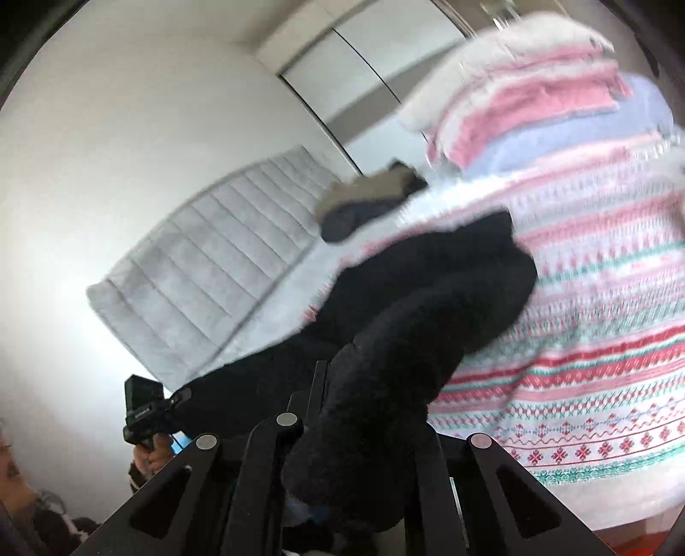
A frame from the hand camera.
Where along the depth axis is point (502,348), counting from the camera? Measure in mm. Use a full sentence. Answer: Relative to the camera, point (502,348) sits at a depth of 326 mm.
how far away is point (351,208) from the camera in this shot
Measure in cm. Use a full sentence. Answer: The camera sees point (351,208) at a depth of 124.2 cm.
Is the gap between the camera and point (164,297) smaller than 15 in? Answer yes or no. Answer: no
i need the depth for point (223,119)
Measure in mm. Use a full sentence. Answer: The camera is separated from point (223,119) by 1610 mm.
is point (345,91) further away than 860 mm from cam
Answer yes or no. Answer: yes
